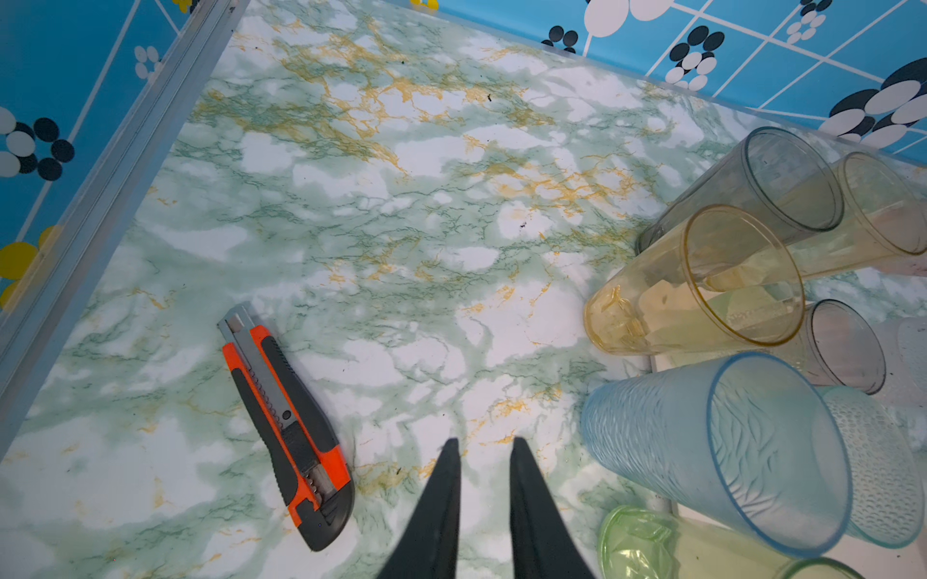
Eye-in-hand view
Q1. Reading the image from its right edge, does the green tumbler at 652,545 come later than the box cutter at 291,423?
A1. No.

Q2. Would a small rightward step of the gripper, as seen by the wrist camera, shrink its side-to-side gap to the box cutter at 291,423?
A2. No.

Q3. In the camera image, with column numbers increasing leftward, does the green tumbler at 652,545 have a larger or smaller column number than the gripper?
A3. Smaller.

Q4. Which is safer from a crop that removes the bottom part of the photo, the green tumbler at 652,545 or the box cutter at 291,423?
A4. The box cutter.

